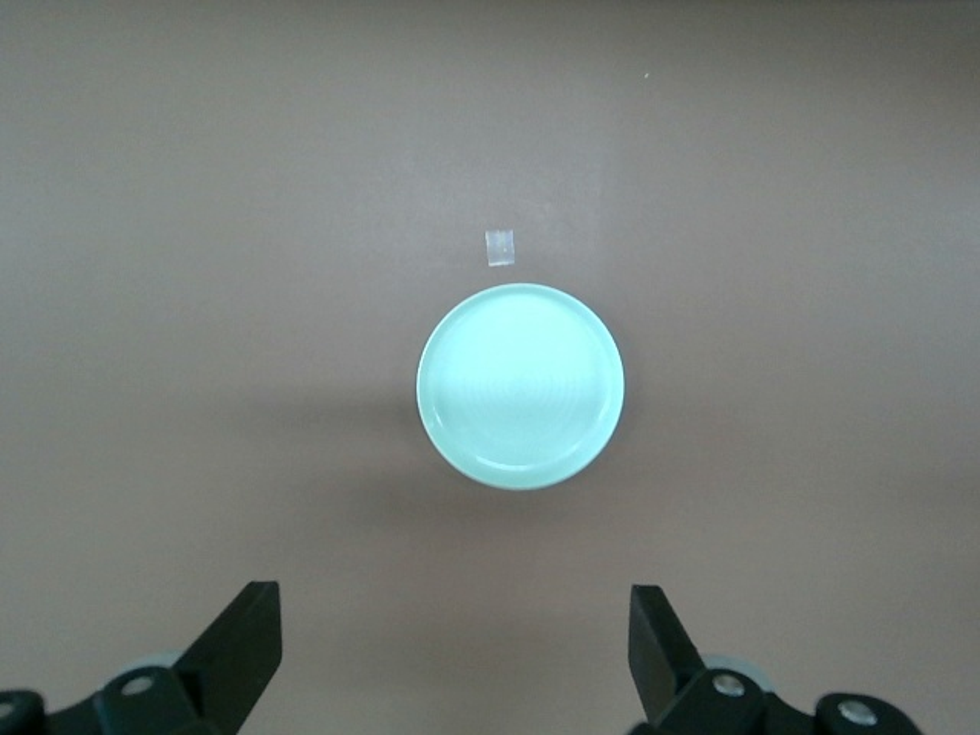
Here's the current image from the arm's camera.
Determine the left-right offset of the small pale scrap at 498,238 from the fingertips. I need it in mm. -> 13 mm right
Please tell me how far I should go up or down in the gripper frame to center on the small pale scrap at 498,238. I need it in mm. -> 150 mm up
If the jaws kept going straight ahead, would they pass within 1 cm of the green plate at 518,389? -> Nope
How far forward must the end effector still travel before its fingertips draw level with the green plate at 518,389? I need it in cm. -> 38.1 cm
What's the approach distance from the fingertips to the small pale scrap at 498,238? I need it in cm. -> 37.5 cm
